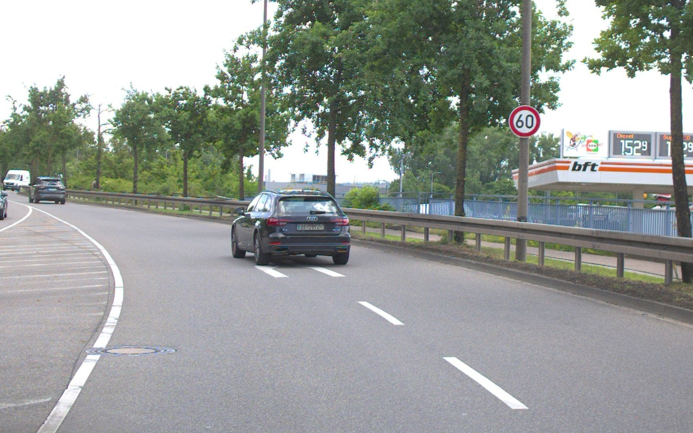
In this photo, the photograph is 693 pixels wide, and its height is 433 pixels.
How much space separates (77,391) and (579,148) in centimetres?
4118

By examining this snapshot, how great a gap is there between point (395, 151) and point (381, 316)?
23479mm

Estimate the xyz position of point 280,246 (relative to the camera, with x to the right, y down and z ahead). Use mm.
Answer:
(-1220, 553, 26028)

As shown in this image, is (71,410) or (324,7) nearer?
(71,410)

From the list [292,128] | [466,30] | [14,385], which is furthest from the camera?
[292,128]

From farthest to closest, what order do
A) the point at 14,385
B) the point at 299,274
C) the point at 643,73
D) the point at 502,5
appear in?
the point at 502,5 > the point at 299,274 > the point at 643,73 > the point at 14,385

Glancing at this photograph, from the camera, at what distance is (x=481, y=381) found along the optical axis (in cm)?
1174

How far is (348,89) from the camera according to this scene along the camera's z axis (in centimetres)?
4366

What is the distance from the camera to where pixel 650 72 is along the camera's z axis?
68.6 ft

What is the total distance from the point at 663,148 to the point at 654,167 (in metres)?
0.93

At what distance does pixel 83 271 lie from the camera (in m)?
25.6

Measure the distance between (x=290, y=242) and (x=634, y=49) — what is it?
7.64m

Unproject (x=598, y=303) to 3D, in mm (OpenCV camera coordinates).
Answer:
(3384, 1156, 18941)

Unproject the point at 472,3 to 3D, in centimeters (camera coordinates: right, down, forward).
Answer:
(275, -464, 3089)

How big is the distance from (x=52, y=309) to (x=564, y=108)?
16699mm

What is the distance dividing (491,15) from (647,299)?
43.4ft

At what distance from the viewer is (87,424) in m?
9.78

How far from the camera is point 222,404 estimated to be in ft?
34.7

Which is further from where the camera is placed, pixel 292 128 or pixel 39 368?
pixel 292 128

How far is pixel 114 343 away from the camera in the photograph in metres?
14.7

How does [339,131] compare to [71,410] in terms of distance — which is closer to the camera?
[71,410]

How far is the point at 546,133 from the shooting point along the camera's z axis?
1028 inches

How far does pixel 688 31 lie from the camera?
1848 cm
